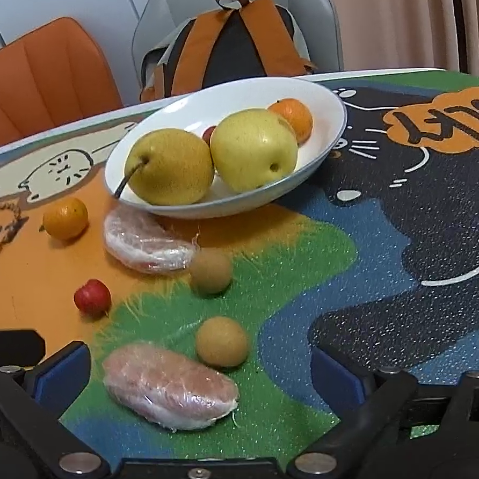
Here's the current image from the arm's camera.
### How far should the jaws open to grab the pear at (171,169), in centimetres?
6.3

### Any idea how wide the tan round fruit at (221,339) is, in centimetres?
2.8

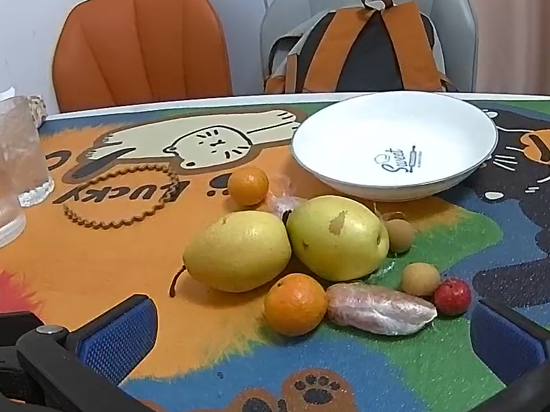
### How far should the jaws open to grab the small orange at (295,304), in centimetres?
4.5

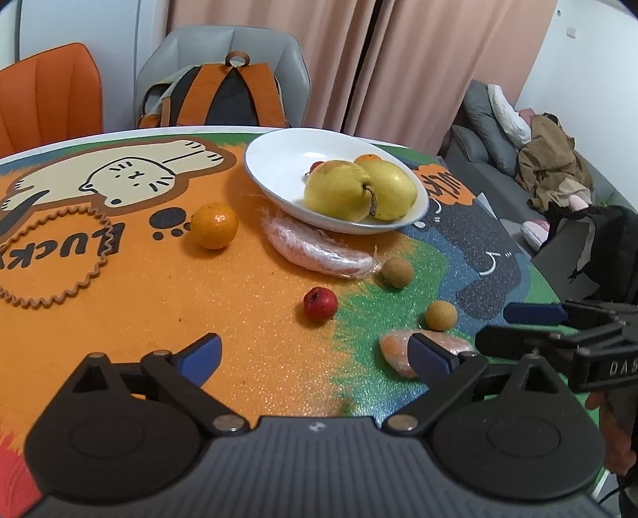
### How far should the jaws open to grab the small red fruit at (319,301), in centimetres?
2.5

